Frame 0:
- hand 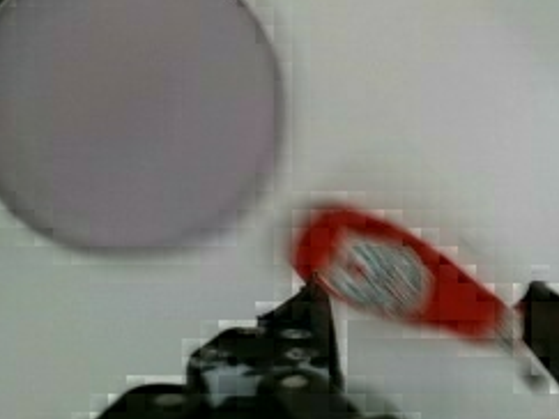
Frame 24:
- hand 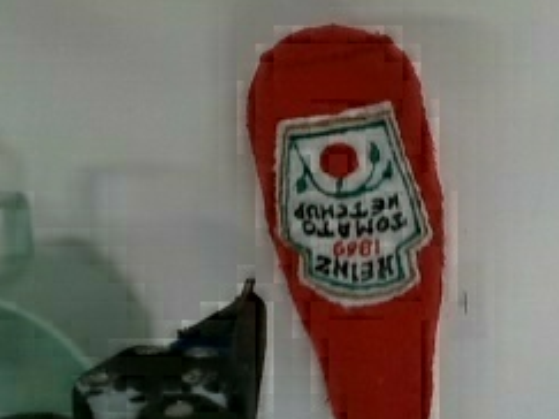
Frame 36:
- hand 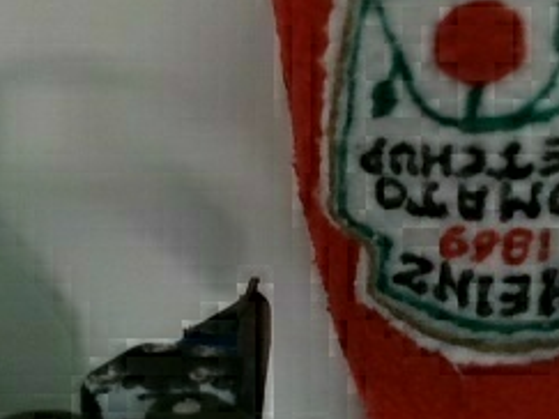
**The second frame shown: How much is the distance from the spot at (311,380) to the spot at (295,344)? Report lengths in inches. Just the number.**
0.7

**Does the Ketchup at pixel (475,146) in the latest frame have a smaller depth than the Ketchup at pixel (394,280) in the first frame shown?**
Yes.

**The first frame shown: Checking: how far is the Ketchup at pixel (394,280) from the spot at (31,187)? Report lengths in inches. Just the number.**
11.5

